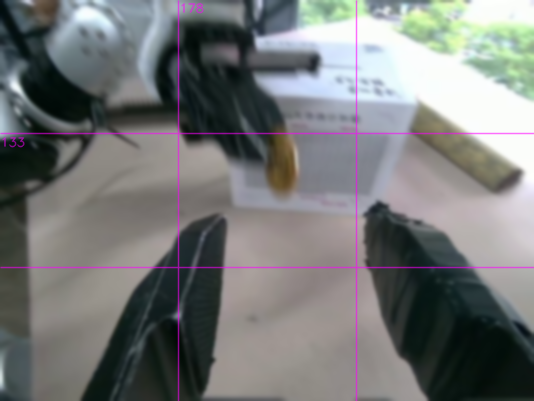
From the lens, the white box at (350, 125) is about 35cm away.
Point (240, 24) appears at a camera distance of 20cm.
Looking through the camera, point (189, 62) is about 18cm away.
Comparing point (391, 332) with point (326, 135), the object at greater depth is point (326, 135).
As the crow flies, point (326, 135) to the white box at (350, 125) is 3cm.
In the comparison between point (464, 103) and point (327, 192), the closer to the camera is point (327, 192).
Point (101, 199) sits 40cm from the camera.
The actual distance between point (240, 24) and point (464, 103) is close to 52cm.
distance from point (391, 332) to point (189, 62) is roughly 17cm
